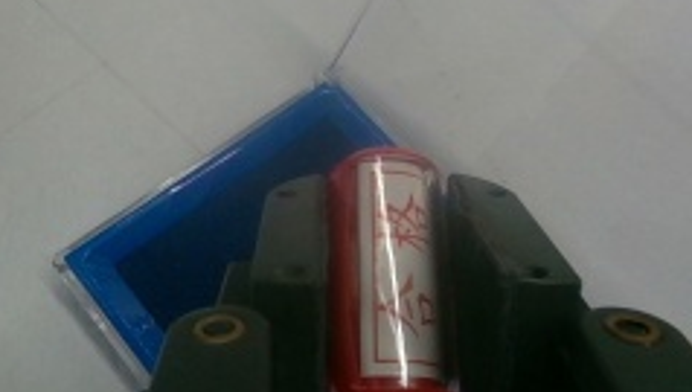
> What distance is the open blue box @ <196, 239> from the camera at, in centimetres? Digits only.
15.1
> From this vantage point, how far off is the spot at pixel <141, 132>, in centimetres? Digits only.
17.7
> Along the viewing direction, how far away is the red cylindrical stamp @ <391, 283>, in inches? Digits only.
3.6
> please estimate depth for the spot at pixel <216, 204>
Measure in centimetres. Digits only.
15.5
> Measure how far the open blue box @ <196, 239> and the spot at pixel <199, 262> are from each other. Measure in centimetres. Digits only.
0.6
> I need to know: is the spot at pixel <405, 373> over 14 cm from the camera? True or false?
False
